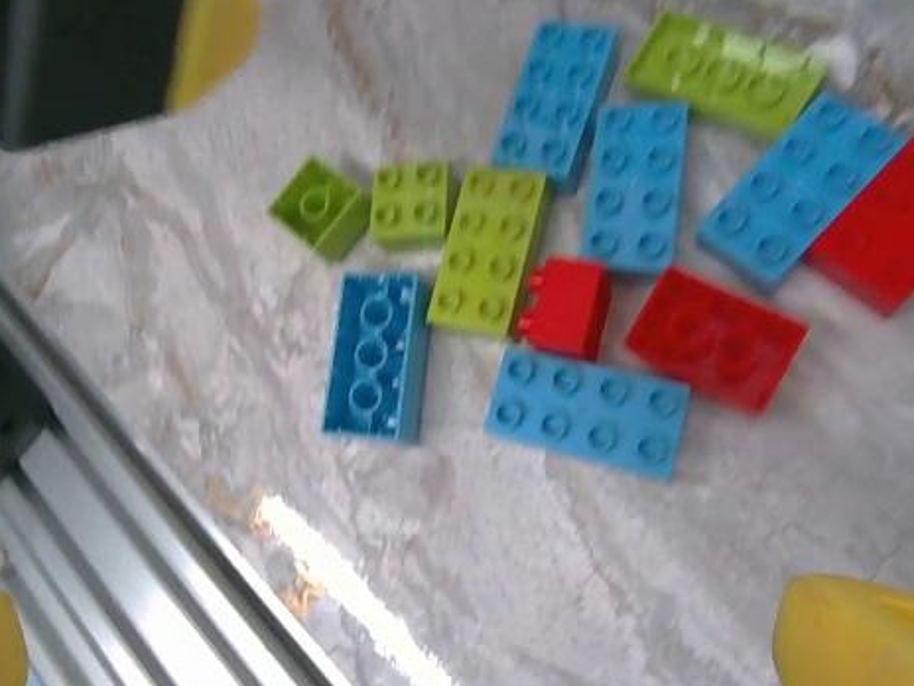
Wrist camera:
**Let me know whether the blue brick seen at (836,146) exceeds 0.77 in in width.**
yes

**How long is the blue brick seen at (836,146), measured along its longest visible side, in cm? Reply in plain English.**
At full length, the blue brick seen at (836,146) measures close to 6.6 cm.

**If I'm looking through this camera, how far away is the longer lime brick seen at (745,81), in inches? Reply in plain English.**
Measured from the camera, the longer lime brick seen at (745,81) is 10.9 in away.

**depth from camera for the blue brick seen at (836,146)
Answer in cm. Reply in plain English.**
In camera coordinates, the blue brick seen at (836,146) has a depth of 25.3 cm.

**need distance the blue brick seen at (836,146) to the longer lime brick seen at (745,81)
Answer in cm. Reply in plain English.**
Taking depth into account, the blue brick seen at (836,146) and the longer lime brick seen at (745,81) are 4.2 cm apart.

